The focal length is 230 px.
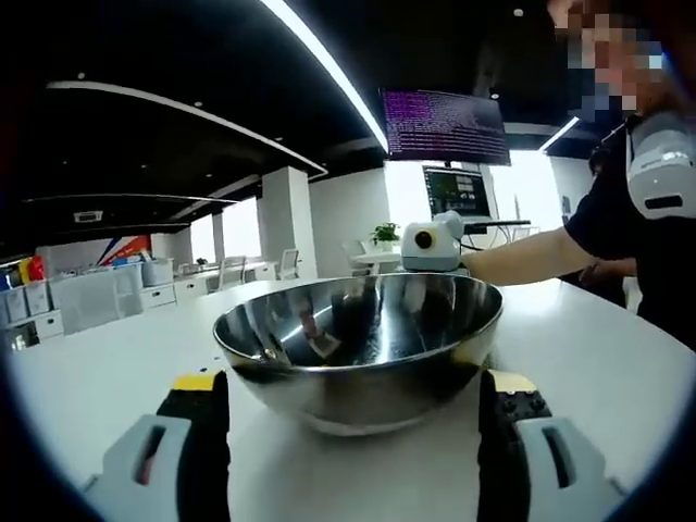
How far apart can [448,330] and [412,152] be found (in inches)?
32.60

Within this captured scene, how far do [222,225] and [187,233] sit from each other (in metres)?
1.440

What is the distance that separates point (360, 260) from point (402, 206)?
2520mm

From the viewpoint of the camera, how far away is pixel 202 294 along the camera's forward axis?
1853mm

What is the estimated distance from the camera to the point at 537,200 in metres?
3.613

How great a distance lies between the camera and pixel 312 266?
456.5 centimetres

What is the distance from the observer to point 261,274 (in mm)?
2770

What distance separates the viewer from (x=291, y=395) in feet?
0.259

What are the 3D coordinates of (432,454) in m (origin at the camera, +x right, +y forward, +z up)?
(0.047, 0.099, -0.115)

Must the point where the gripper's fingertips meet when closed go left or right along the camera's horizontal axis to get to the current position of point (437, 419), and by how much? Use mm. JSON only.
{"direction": "right", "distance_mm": 62}

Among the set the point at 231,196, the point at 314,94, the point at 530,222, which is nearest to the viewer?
the point at 530,222

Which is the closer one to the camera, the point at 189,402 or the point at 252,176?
the point at 189,402

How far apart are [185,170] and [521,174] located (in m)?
6.673

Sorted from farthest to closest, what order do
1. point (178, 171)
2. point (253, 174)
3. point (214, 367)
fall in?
point (253, 174) > point (178, 171) > point (214, 367)

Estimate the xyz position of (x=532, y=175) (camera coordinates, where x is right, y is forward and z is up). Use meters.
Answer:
(3.787, 3.545, 1.921)

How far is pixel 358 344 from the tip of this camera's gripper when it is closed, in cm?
9.2

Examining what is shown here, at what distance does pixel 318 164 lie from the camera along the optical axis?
4.369 meters

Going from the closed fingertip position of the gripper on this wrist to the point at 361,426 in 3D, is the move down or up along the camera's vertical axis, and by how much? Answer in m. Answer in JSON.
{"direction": "down", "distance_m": 0.021}

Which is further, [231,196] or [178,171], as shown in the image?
[231,196]

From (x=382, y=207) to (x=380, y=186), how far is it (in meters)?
0.440

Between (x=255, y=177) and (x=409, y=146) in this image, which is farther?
(x=255, y=177)

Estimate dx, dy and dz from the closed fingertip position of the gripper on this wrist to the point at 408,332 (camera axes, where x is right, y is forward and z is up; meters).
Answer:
(0.053, 0.085, -0.013)

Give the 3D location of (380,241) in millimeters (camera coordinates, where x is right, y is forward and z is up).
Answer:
(312, 2883, 296)

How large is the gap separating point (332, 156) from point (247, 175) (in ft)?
5.956

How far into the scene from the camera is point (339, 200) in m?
4.768

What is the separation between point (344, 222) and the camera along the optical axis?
15.692 feet

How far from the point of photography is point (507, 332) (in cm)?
23.8
